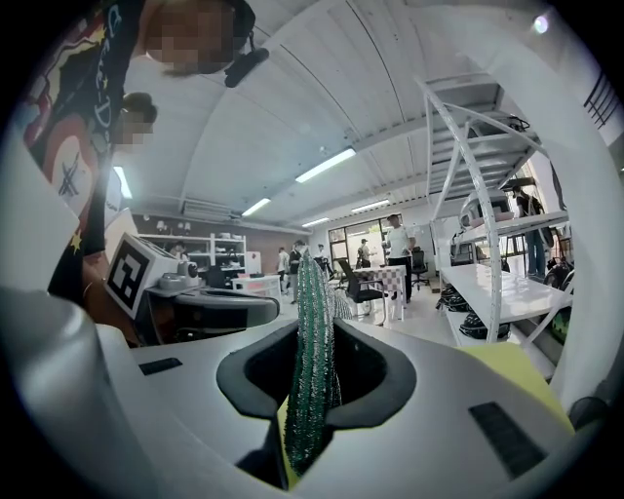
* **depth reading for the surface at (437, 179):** 5.2 feet.
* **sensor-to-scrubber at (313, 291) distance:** 0.3 feet.
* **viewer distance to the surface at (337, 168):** 9.9 feet.
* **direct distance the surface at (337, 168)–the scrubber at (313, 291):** 11.3 feet.
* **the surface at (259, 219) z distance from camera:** 17.1 feet.
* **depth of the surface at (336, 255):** 14.6 feet.
